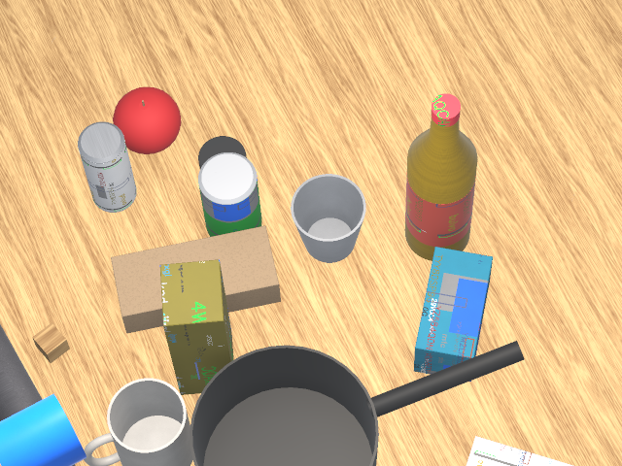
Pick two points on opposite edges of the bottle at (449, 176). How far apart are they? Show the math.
Real size ≈ 7.5 cm
Edges: (406, 175), (475, 178)
Size in the image = √((475 − 406)² + (178 − 175)²) = 69 px
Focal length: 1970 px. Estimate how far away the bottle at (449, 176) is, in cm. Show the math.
Distance from the camera = focal length × real size ÷ size in the image = 1970 × 7.5 ÷ 69 = 214.1 cm
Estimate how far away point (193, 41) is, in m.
2.421
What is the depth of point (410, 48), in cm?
240.8
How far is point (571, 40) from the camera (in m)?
2.406
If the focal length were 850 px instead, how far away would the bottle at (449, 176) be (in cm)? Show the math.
Distance from the camera = focal length × real size ÷ size in the image = 850 × 7.5 ÷ 69 = 92.4 cm
